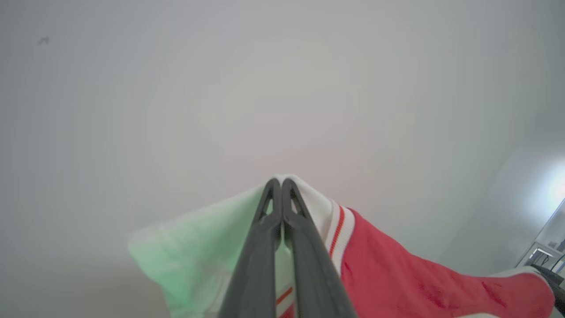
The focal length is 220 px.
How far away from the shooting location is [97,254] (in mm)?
241

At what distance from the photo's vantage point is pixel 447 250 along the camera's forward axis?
0.468m

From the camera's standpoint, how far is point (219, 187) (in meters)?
0.268

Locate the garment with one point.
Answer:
(397, 270)
